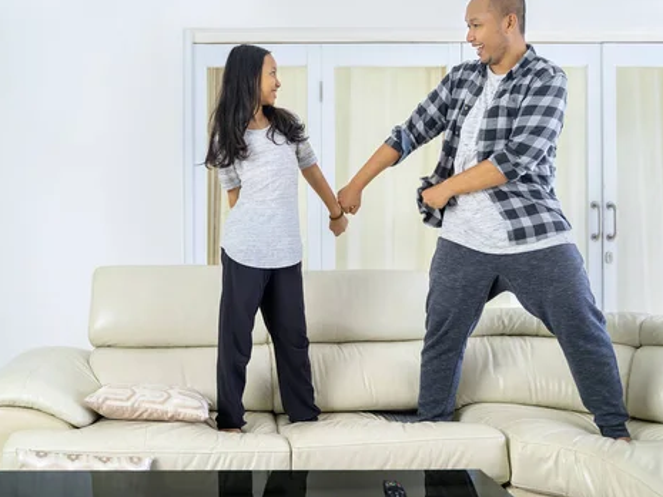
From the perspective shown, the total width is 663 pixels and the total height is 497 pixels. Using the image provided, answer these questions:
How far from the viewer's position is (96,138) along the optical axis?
4.26m

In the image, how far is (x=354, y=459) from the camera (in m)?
2.29

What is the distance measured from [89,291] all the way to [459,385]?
2139 mm

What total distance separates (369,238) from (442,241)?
5.98 feet

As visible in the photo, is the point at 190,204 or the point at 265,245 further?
the point at 190,204

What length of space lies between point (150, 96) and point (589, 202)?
228 cm

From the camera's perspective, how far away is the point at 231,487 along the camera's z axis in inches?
69.4

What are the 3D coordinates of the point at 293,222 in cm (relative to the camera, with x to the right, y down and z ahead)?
(-12, -8, 267)

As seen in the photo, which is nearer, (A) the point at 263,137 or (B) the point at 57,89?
(A) the point at 263,137

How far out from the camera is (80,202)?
4.26 m

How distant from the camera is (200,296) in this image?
2924mm

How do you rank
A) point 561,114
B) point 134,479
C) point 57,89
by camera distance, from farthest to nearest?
point 57,89, point 561,114, point 134,479

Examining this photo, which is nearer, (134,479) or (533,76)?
(134,479)

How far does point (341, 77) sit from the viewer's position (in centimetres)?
438

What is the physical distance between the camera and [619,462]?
2040mm

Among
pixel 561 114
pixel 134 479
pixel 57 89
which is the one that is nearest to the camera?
pixel 134 479

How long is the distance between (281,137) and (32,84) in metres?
2.08

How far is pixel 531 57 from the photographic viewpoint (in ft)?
8.34

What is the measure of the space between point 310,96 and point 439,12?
0.77 meters

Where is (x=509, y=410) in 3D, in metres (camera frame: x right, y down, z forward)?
(0.56, 0.51, 2.70)

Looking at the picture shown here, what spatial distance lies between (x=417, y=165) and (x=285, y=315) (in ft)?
6.38

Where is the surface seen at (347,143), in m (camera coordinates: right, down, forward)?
(0.08, -0.54, 4.40)

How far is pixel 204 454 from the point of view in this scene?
7.28 feet
